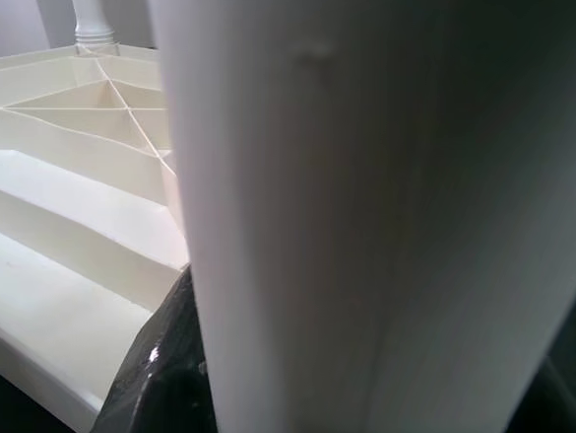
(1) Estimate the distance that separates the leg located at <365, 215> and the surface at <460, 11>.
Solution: 25 millimetres.
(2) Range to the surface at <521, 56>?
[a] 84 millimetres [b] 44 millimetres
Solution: b
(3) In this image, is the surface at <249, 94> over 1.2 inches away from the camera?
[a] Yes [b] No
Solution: a
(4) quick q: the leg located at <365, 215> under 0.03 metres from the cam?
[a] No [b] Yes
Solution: a
